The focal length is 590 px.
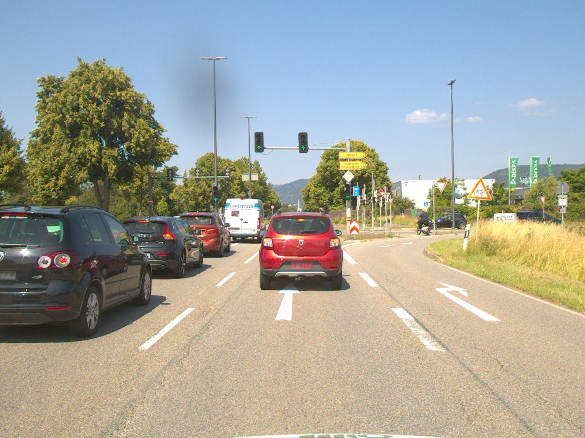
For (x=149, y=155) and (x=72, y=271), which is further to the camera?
(x=149, y=155)

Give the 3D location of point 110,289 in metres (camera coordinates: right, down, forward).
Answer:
(-2.47, 0.92, 8.13)

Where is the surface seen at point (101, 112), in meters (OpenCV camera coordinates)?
(-18.72, -9.94, 58.58)

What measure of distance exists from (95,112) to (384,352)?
184 ft

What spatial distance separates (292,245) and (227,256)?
10.2m

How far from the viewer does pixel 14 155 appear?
39.5 m

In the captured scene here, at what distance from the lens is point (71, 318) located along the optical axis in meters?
6.92

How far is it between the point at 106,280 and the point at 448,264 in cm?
1247

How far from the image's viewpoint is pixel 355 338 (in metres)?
7.30

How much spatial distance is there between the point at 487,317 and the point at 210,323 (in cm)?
413

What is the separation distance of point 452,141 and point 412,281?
39698 millimetres

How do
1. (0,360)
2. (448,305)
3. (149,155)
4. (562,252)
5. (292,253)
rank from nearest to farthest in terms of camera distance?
(0,360) < (448,305) < (292,253) < (562,252) < (149,155)

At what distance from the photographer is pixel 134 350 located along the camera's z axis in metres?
6.68

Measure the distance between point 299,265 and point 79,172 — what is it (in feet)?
148

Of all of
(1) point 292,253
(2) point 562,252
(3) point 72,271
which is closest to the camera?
(3) point 72,271

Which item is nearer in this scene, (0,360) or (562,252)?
(0,360)

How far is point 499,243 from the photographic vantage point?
66.7 feet

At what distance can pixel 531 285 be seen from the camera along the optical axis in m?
12.1

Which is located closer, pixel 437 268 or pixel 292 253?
pixel 292 253

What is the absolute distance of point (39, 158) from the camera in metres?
51.1

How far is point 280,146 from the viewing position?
42.4 m

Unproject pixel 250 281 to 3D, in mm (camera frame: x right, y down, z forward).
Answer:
(-978, 1380, 13750)

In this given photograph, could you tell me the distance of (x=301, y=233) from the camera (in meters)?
11.8
